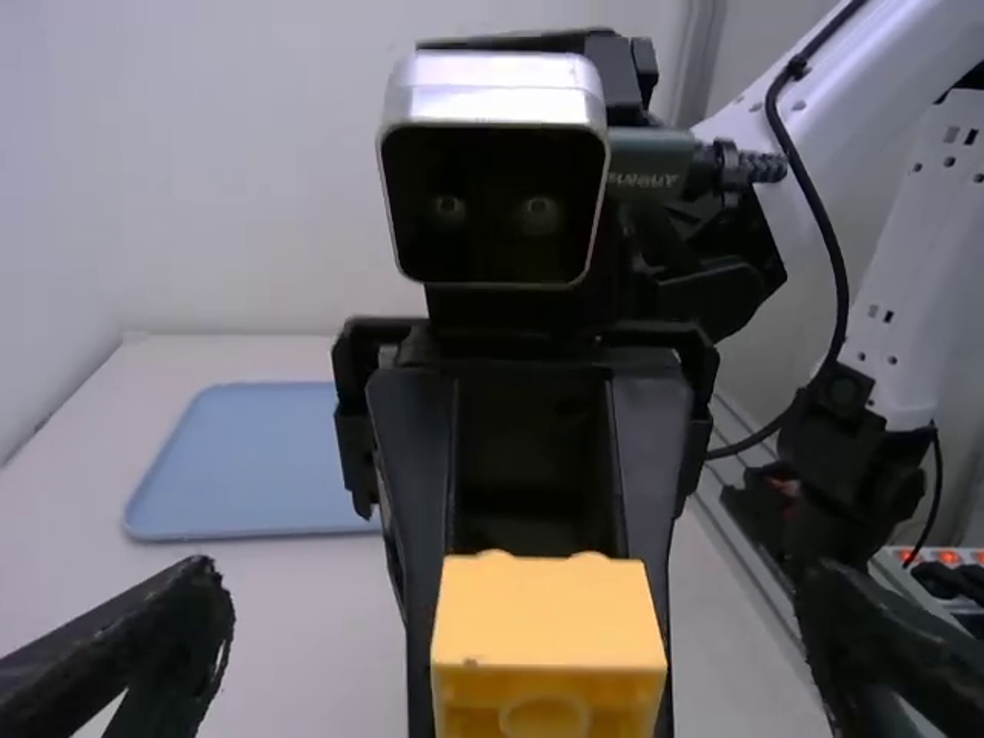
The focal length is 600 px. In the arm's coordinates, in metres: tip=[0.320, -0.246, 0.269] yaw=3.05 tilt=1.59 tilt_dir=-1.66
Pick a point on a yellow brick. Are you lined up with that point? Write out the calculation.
Yellow brick: at (548, 644)
Where the gripper would land, going straight down: (508, 592)
Error right in the picture ≈ 0.005 m
Error up in the picture ≈ -0.014 m
Picture right, in the arm's axes = (cos(yaw), sin(yaw)) = (cos(3.05), sin(3.05)) = (-0.996, 0.091)
Picture up, in the arm's axes = (-sin(yaw), cos(yaw)) = (-0.091, -0.996)
Move = error right · picture right + error up · picture up = 0.005 · (-0.996, 0.091) + (-0.014) · (-0.091, -0.996) = (-0.004, 0.014) m
Target = tip + move = (0.320, -0.246) + (-0.004, 0.014) = (0.316, -0.232) m
Distance to move = √((-0.004)² + 0.014²) = 0.015 m
Lined up (within 0.02 m)? 0.015 < 0.02, so yes
